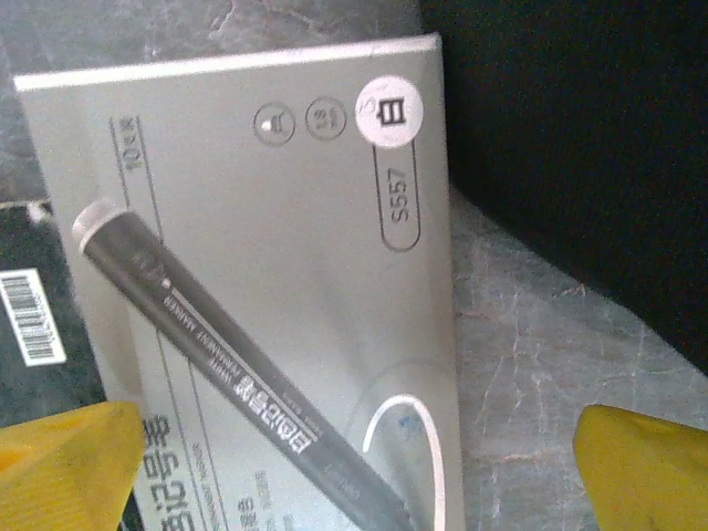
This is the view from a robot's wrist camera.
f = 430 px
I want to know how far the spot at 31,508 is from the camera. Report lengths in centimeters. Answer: About 6.4 centimetres.
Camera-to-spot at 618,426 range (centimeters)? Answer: Its depth is about 8.0 centimetres.
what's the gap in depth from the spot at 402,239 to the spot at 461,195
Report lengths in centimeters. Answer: Close to 3.4 centimetres.
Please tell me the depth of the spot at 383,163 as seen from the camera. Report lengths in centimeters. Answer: Its depth is about 9.1 centimetres.
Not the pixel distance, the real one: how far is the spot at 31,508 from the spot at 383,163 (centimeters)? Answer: Best guess: 8.3 centimetres.
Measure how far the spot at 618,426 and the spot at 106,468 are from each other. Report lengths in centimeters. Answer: Roughly 9.7 centimetres in a straight line.
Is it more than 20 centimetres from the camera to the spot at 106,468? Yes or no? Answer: No
